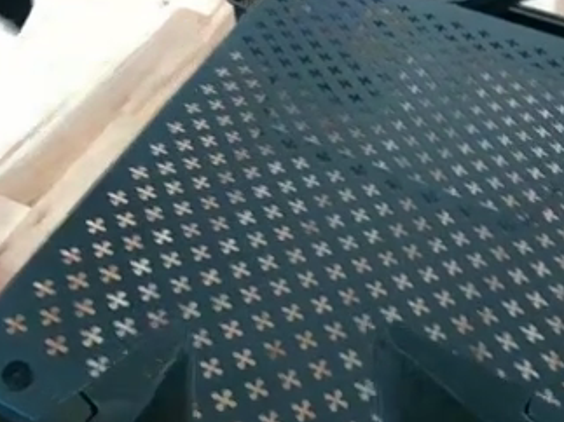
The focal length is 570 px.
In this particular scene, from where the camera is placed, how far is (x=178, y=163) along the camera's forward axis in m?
0.238

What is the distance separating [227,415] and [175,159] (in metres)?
0.114

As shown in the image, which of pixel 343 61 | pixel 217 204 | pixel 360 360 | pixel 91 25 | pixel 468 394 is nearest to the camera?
pixel 468 394

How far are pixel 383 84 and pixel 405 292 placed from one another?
4.96 inches

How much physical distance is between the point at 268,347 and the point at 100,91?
0.361 m

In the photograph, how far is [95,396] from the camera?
71 mm

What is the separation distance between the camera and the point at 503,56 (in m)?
0.327

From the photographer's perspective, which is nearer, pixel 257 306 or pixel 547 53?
pixel 257 306

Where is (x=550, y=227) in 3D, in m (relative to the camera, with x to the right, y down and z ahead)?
(0.109, 0.007, 0.242)

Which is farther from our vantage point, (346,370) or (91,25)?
(91,25)

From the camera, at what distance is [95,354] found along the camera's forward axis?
17.5 cm

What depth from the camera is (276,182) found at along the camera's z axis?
0.239m

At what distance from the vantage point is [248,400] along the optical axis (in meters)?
0.172

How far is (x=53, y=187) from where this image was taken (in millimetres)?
398

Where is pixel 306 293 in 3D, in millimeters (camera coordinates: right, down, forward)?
(8, 30, 203)

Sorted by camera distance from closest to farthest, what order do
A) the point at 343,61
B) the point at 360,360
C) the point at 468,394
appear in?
1. the point at 468,394
2. the point at 360,360
3. the point at 343,61

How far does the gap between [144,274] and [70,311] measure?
2.8 cm

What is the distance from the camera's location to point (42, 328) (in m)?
0.177

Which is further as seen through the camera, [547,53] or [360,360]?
[547,53]

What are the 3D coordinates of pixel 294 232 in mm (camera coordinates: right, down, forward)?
(4, 9, 222)

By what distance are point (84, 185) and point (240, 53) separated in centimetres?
17.4

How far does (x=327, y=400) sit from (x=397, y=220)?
86mm

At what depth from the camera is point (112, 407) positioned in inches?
2.67
